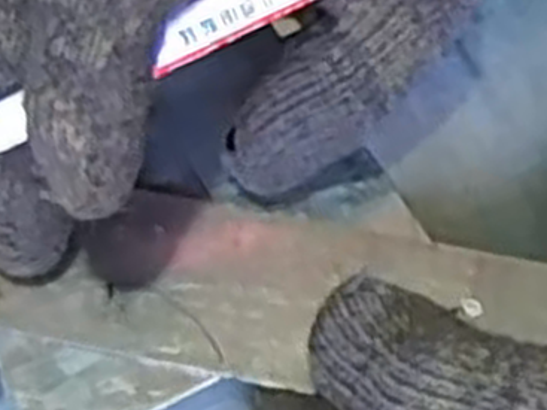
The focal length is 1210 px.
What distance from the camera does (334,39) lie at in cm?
27.2

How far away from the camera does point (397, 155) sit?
0.961ft

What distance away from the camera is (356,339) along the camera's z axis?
247 mm

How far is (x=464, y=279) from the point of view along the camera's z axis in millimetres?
273

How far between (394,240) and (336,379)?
45 mm

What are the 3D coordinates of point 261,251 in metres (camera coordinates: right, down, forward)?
(-0.003, 0.011, 0.279)

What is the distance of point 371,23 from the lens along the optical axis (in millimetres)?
270

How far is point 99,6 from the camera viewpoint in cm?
23.4

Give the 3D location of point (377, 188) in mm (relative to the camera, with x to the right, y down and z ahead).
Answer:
(25, -4, 289)

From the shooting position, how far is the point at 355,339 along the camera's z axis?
247 millimetres

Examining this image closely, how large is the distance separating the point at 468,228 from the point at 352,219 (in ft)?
0.097

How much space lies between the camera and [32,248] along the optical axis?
265mm

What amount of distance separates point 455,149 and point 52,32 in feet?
0.355

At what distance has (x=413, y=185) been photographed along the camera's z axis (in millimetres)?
292

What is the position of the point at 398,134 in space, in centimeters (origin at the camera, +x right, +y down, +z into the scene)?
(3.1, -1.7, 29.5)
